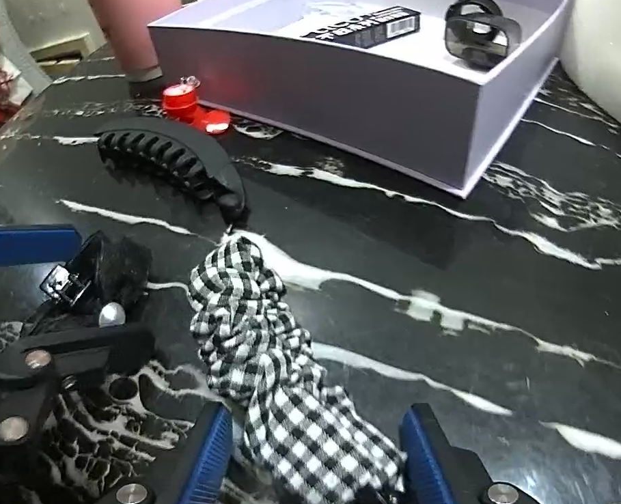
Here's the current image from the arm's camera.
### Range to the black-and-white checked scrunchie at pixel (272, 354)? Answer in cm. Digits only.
11.4

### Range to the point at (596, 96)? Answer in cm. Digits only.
23.1

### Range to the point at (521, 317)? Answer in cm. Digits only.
14.1

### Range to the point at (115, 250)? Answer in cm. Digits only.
15.5

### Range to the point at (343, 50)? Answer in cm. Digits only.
17.0

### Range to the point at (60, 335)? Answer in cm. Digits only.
11.2

